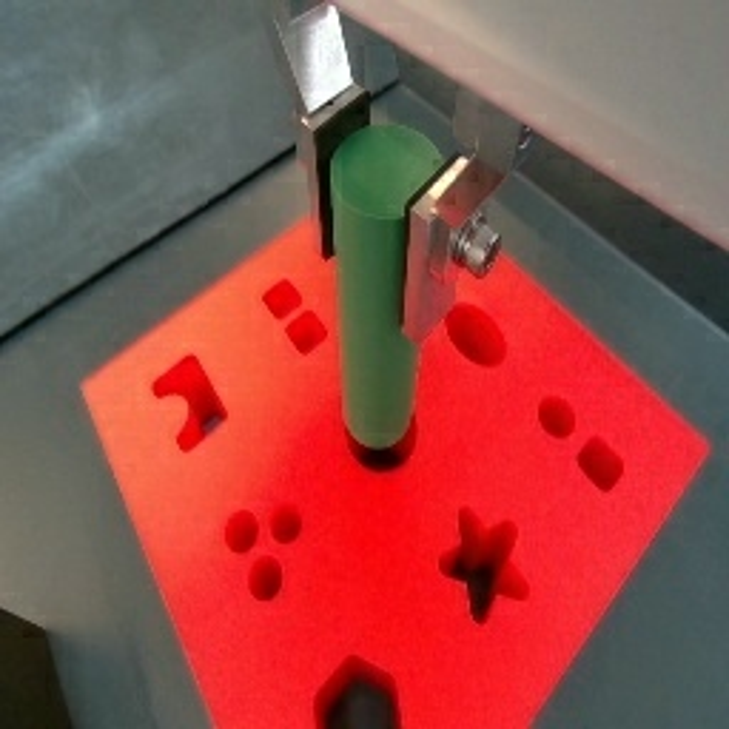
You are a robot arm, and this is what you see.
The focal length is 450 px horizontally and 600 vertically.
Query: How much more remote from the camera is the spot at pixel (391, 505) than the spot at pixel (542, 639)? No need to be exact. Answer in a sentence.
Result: Relative to the camera, the spot at pixel (391, 505) is deeper than the spot at pixel (542, 639) by 3 cm.
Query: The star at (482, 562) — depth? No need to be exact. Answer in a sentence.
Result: The range from the camera to the star at (482, 562) is 22 cm.
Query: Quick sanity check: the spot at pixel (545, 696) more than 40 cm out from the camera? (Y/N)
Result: N
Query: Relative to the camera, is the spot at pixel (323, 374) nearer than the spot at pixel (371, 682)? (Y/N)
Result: N
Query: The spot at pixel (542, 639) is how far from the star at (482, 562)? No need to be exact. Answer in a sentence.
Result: Measured in 3D, the distance from the star at (482, 562) to the spot at pixel (542, 639) is 4 cm.
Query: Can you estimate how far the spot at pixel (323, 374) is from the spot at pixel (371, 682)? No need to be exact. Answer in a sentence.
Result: The estimated distance from the spot at pixel (323, 374) to the spot at pixel (371, 682) is 11 cm.
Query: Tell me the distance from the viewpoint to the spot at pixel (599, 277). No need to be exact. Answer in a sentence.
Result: The distance from the camera to the spot at pixel (599, 277) is 32 cm.
